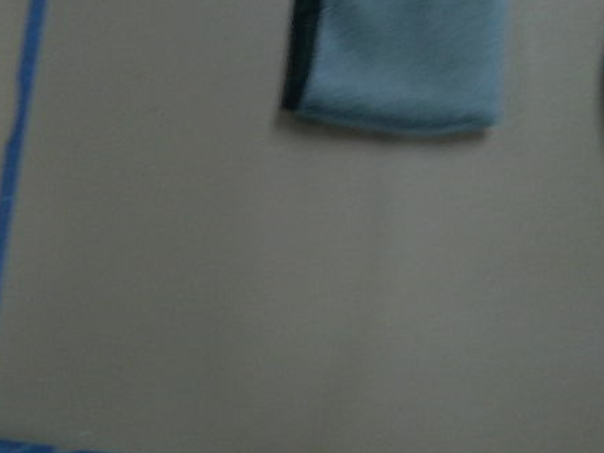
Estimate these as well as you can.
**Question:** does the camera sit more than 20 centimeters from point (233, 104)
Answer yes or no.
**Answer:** Yes.

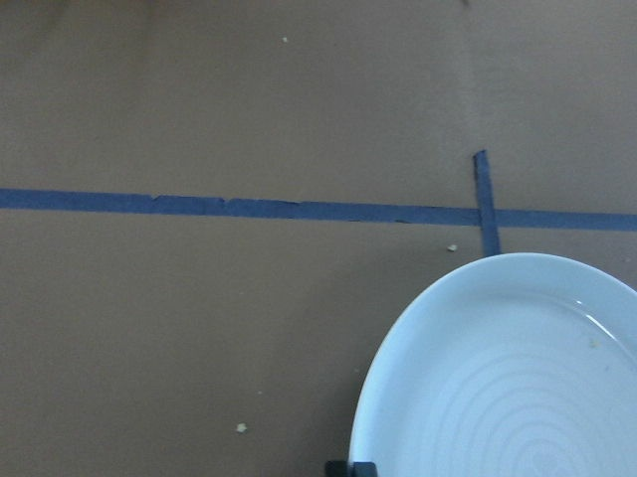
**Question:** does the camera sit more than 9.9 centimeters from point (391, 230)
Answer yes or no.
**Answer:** Yes.

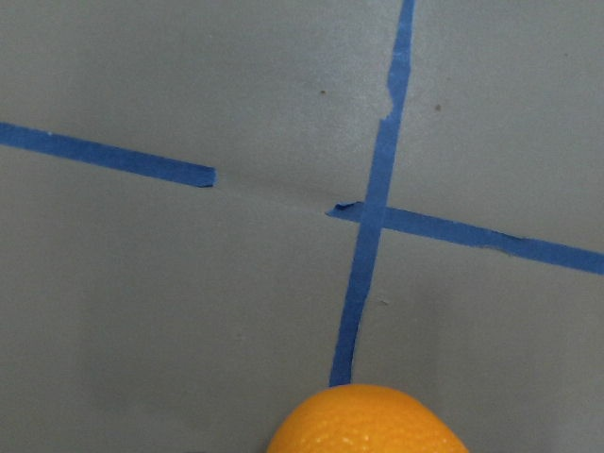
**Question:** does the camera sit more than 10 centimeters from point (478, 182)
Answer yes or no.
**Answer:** Yes.

